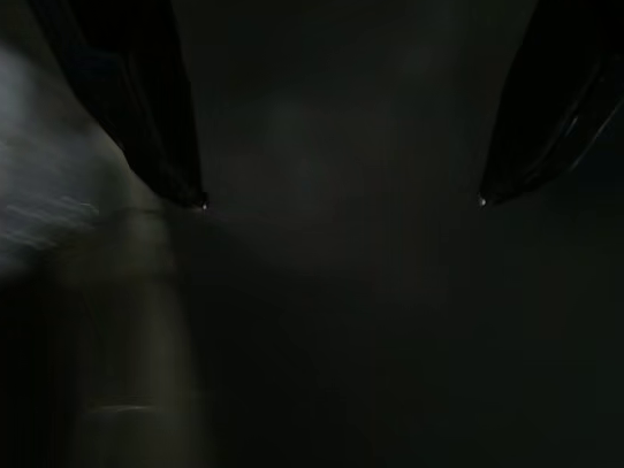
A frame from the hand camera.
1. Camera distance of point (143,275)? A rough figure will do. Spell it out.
Eight hundred six millimetres
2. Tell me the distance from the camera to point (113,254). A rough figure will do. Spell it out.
Eight hundred fifteen millimetres
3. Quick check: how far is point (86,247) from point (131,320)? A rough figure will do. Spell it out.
One hundred fifty-four millimetres
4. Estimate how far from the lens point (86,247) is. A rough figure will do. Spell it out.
Eight hundred seven millimetres
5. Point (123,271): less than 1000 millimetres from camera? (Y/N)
Y
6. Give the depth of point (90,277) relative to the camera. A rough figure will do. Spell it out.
Eight hundred eighteen millimetres
